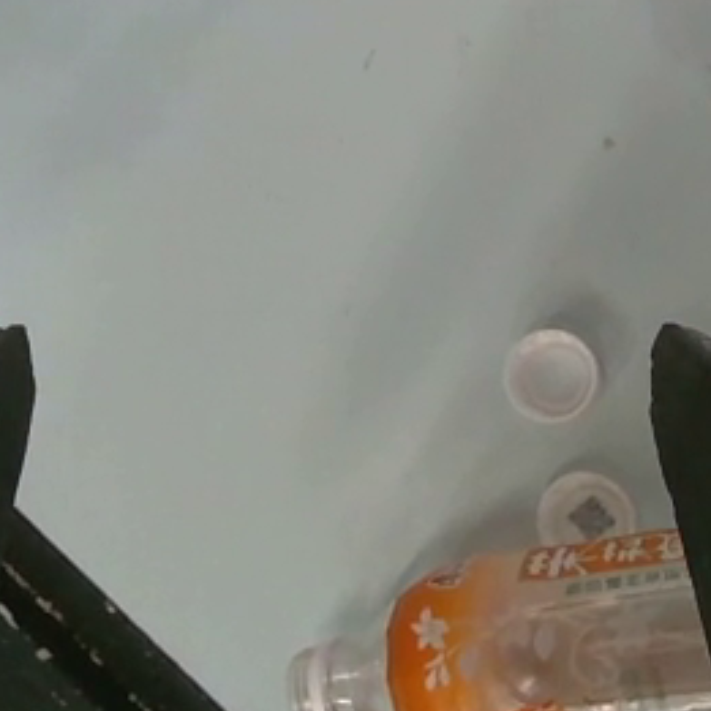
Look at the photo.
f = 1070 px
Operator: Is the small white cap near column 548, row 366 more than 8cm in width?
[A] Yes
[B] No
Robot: B
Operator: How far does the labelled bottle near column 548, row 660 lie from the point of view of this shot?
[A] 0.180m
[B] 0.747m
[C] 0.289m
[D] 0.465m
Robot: C
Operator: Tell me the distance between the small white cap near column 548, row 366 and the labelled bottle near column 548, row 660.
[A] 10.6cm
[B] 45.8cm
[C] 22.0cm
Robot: A
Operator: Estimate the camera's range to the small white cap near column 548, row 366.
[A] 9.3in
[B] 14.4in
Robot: B
